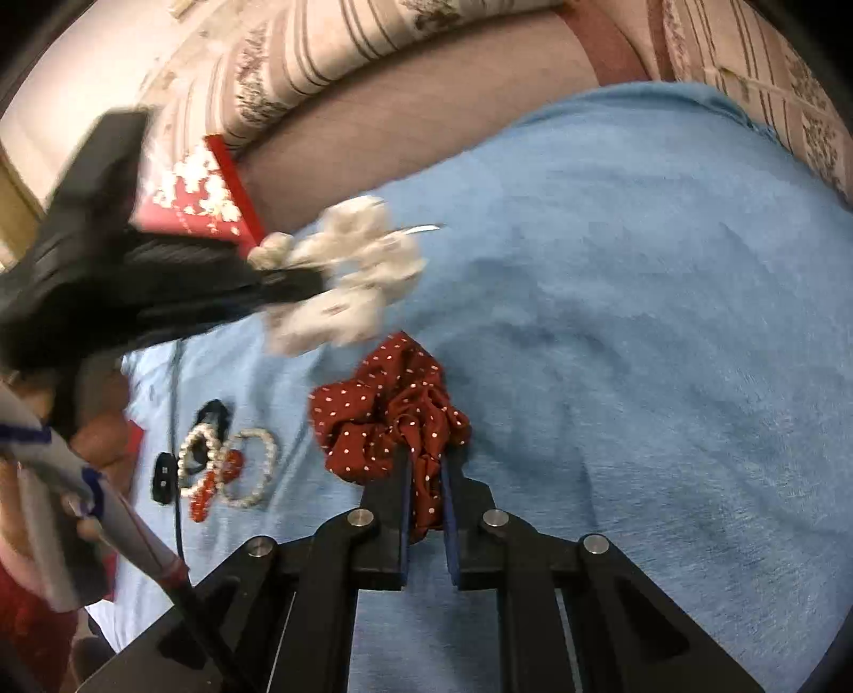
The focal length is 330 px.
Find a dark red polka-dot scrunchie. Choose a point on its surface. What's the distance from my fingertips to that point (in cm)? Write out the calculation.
Where the fingertips would meet: pixel (424, 458), depth ≈ 12.9 cm
Dark red polka-dot scrunchie: pixel (395, 400), depth ≈ 13.0 cm
Ahead = object depth - fingertip depth = 13.0 - 12.9 = 0.1 cm
Right of the fingertips ≈ -1.1 cm
Down from the fingertips ≈ -2.4 cm
Straight-line distance = √(ahead² + right² + down²) = √(0.1² + (-1.1)² + (-2.4)²) = 2.6 cm
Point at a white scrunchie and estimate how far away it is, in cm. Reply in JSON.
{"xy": [356, 234], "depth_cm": 16.6}
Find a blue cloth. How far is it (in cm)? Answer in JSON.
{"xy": [632, 304], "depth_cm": 13.1}
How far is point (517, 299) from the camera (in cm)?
16.8
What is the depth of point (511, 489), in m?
0.119
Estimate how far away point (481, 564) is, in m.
0.065
